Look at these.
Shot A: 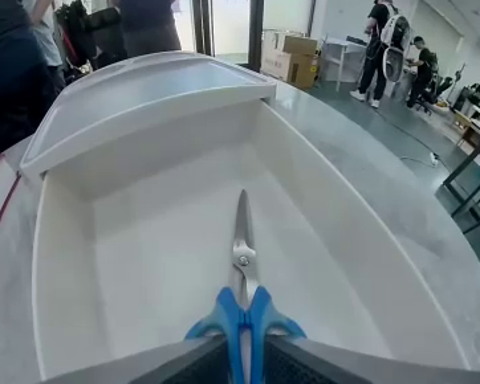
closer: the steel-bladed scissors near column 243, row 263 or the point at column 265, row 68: the steel-bladed scissors near column 243, row 263
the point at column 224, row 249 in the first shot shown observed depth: 4.4 inches
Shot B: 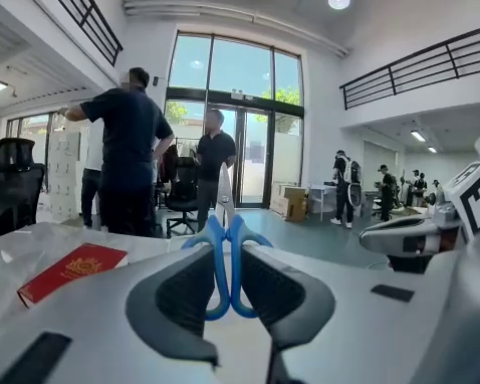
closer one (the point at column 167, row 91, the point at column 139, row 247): the point at column 139, row 247
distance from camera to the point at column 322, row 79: 127.1 inches
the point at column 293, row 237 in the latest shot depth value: 89.1 inches
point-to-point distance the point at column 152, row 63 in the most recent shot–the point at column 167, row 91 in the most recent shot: 28.2 inches
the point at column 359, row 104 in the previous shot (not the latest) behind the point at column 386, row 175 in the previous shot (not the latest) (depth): 89.6 inches
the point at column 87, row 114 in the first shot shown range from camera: 6.0 inches
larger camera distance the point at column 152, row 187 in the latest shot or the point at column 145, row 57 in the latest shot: the point at column 145, row 57 in the latest shot
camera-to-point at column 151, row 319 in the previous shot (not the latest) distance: 3.5 inches
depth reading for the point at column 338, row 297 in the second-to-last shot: 3.9 inches
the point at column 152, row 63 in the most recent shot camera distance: 85.7 inches
